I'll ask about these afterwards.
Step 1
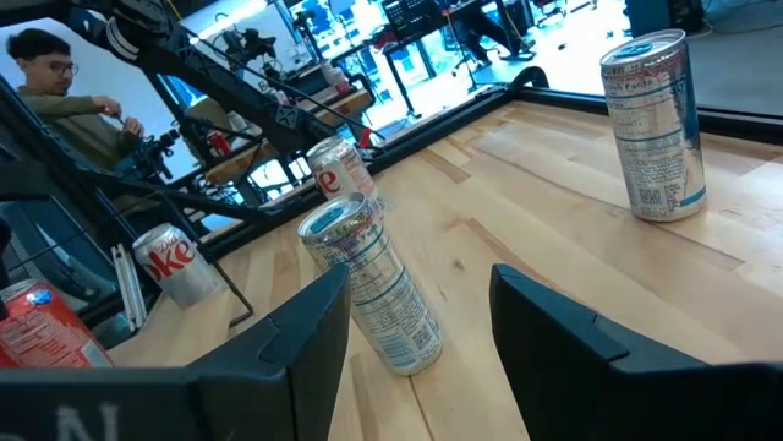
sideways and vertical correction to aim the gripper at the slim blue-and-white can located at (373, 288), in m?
0.023 m to the left, then 0.077 m down.

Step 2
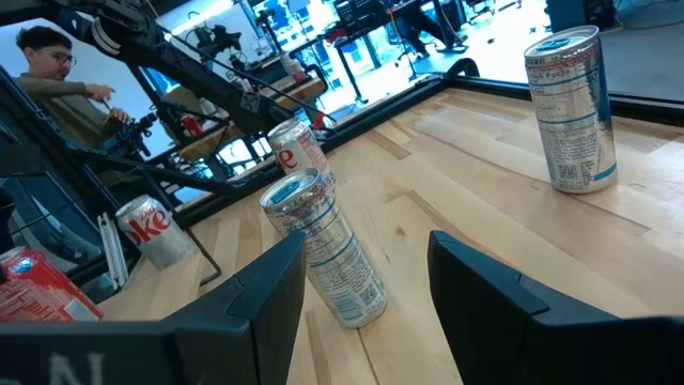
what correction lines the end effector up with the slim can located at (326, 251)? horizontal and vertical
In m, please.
0.023 m to the left, then 0.077 m down.

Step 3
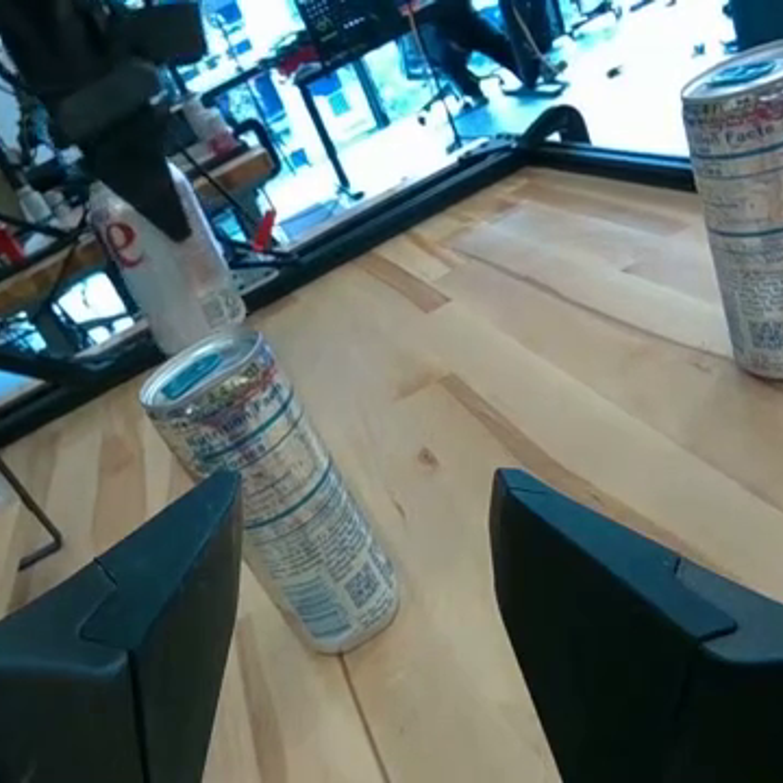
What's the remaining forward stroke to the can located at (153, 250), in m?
0.343 m.

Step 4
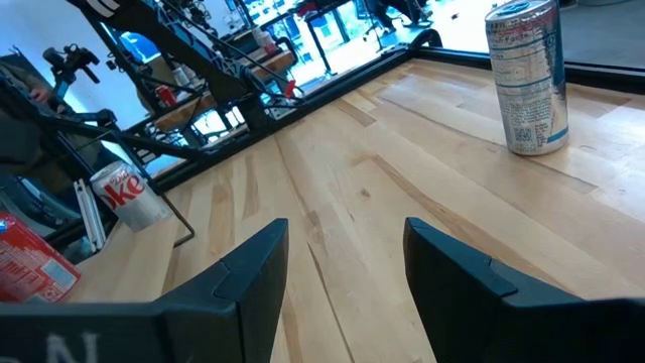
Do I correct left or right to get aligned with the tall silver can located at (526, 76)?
Right.

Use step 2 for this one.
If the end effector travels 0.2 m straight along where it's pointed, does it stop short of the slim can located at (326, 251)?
No.

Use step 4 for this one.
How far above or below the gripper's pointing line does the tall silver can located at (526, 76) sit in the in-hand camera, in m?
0.042 m up.

